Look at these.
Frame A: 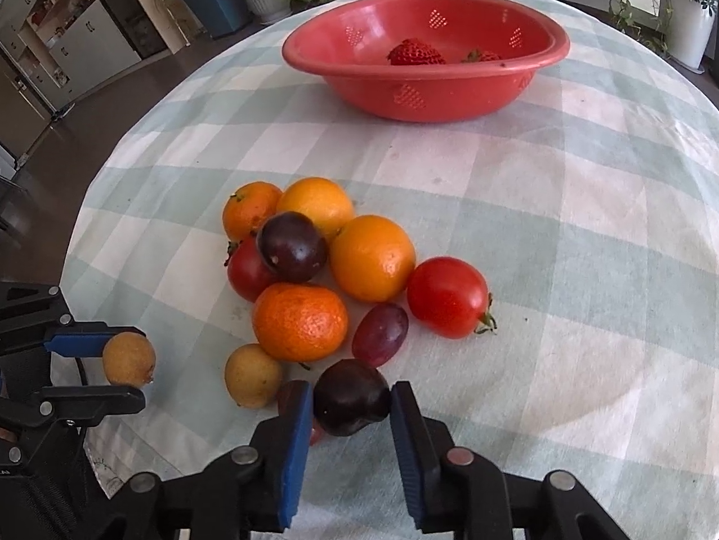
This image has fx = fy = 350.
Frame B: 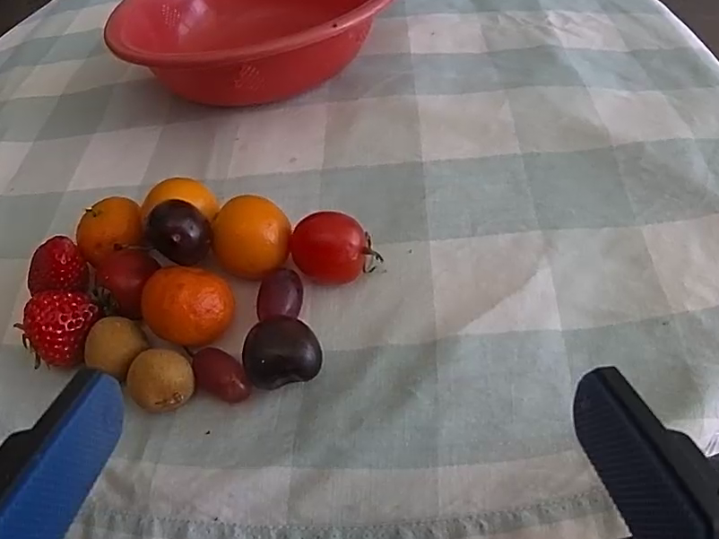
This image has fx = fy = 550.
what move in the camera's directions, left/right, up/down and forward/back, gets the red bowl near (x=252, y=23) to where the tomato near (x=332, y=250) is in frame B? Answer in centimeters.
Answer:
Right 6.7cm, then down 16.3cm, then back 17.6cm
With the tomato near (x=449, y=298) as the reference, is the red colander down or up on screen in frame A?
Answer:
Up
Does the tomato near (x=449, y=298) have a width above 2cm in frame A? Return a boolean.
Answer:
True
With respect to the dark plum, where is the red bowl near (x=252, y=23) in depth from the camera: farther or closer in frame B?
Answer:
Farther
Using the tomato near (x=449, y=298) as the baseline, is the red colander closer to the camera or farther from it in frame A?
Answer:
Farther
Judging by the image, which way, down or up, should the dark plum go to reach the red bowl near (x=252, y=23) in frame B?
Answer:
Up
